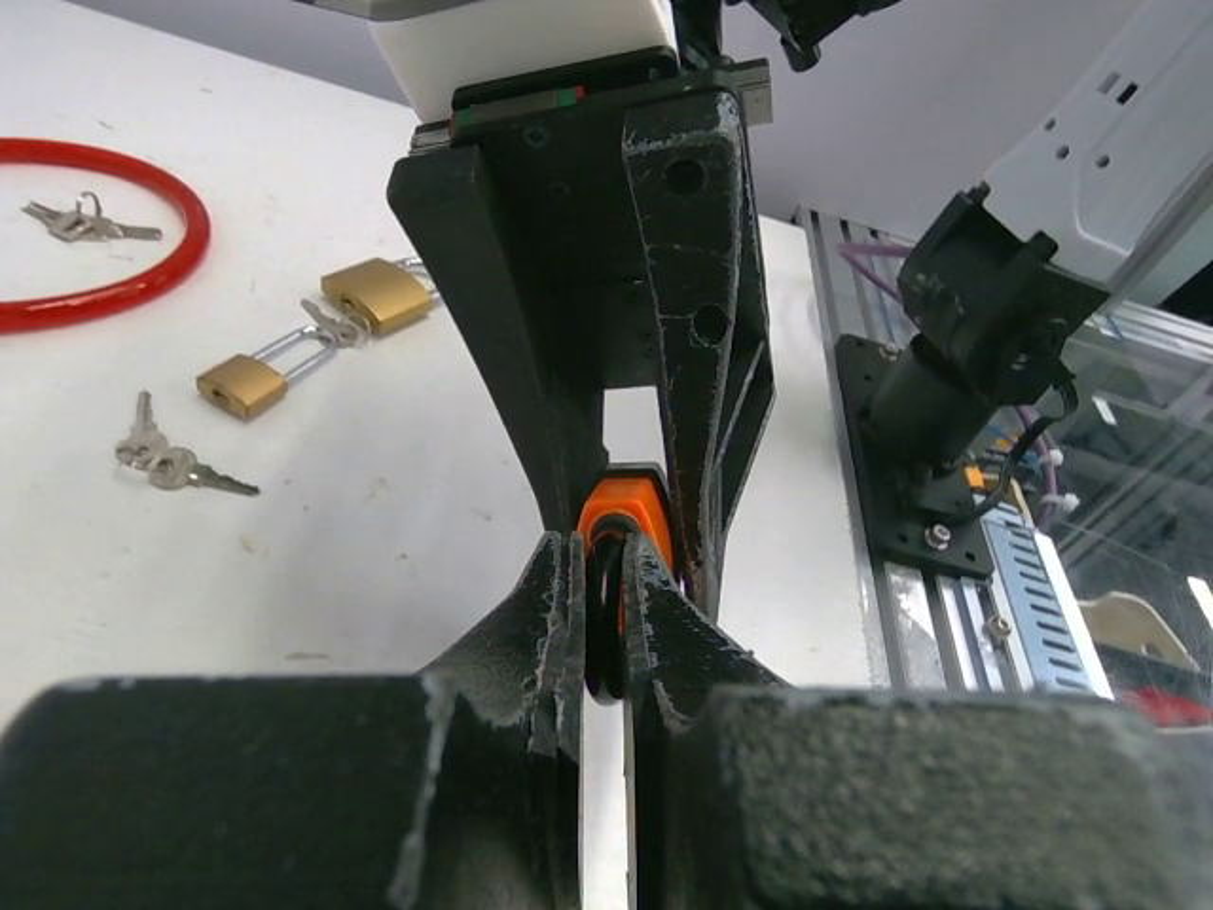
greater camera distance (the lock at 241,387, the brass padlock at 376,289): The brass padlock
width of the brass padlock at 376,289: 49 mm
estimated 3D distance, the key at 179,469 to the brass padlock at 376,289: 148 mm
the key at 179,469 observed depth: 310 mm
